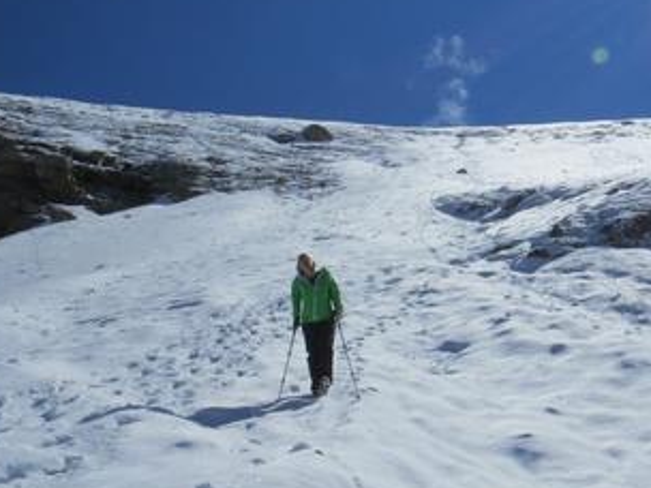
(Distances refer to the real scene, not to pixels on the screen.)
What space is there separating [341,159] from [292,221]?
608 inches

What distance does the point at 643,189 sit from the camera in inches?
854

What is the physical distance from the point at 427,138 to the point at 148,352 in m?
41.5

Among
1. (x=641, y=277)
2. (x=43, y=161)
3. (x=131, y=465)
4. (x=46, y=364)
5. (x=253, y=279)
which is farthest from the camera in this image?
(x=43, y=161)

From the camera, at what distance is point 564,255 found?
18.5 meters

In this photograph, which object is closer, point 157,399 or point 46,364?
point 157,399

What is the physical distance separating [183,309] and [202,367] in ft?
15.8

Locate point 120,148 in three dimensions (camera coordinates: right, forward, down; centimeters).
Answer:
(-1023, 4083, -473)

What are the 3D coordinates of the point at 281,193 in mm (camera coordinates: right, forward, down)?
(-1963, 36287, -2203)

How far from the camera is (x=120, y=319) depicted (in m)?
15.9

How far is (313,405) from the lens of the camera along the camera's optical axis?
972cm

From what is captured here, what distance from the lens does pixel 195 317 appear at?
15.7 m

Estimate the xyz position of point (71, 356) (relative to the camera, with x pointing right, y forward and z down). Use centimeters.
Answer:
(-399, 1271, 177)

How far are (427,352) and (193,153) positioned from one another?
31572 mm

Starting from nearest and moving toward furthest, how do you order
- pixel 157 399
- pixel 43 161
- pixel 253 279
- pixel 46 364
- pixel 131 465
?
pixel 131 465 < pixel 157 399 < pixel 46 364 < pixel 253 279 < pixel 43 161

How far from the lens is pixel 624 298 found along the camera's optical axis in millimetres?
14402

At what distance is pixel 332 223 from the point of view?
28.0 m

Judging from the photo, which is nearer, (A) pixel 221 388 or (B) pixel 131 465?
(B) pixel 131 465

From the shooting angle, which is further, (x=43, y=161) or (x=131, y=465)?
(x=43, y=161)

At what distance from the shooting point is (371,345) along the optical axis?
42.9 ft

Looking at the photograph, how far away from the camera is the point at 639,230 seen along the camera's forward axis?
19.2m

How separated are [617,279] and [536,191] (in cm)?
1133

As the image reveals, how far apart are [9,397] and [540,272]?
11.5 m
